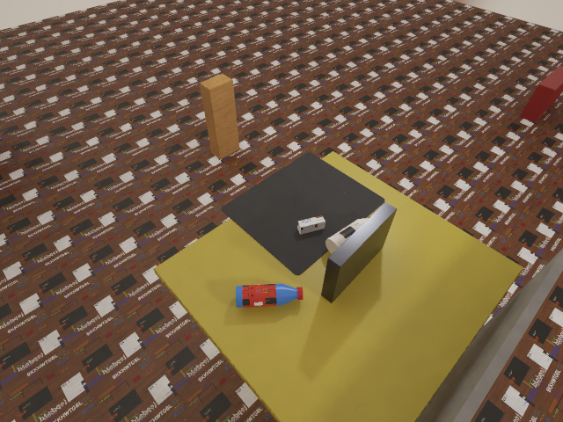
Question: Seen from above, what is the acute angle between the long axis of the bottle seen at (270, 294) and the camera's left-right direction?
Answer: 4 degrees

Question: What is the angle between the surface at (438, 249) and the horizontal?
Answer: 0 degrees

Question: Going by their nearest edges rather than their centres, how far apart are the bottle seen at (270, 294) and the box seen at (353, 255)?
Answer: 48 mm

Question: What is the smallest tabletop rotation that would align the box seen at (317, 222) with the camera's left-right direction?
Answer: 18 degrees

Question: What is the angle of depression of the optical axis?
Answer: 48 degrees

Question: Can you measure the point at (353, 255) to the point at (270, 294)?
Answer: 215 mm

